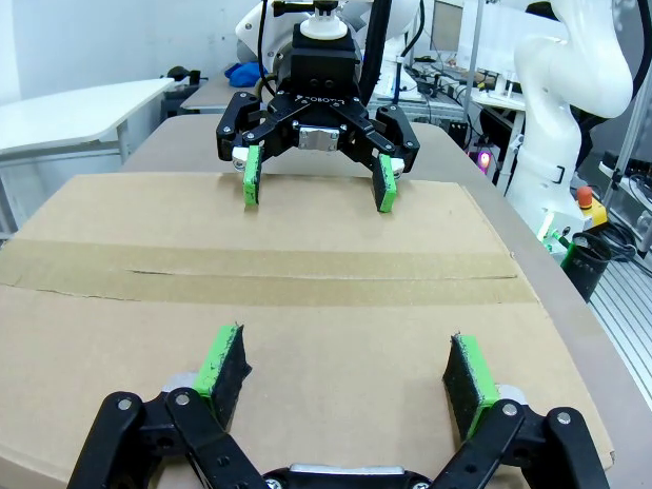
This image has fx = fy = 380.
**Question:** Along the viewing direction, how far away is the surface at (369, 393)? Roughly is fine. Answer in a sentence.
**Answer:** The surface at (369, 393) sits about 14 centimetres away.

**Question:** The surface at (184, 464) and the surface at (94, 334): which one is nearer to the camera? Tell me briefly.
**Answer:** Should be the surface at (184, 464).

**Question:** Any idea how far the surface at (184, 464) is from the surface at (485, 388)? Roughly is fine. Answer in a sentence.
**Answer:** It comes to 10 centimetres.

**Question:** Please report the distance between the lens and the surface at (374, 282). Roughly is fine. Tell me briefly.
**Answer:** 19 centimetres from the camera.

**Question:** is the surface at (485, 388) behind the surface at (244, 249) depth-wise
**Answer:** no

